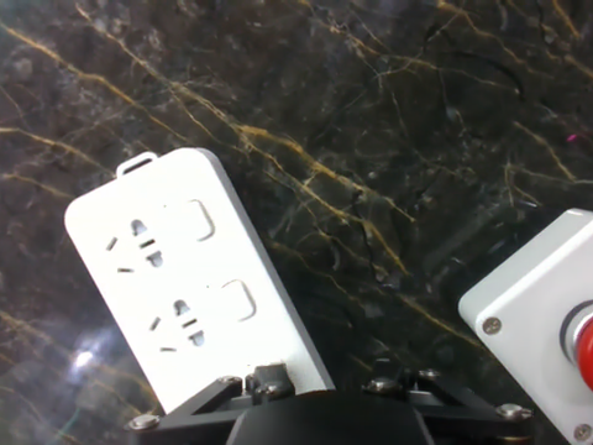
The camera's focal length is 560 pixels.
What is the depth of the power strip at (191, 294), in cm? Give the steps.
Physical size ≈ 7.5 cm
Edge pixels: (122, 330), (267, 256)
Size in pixels = √((267 − 122)² + (330 − 256)²) = 163 px
Distance from the camera = focal length × physical size / size in pixels = 560 × 7.5 / 163 = 25.8 cm
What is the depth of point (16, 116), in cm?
28.0
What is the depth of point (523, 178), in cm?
28.5
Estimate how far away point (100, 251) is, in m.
0.257
